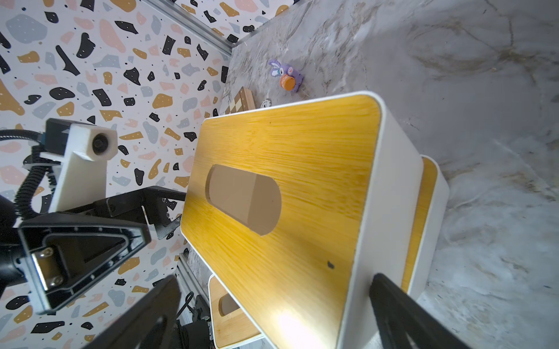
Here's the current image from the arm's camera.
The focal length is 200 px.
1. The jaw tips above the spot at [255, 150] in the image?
no
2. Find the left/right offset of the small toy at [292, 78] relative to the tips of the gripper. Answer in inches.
right: 1.1 inches
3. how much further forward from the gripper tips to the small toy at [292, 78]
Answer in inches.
13.8 inches
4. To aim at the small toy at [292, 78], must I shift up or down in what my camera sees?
up
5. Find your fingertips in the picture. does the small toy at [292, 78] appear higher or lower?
higher
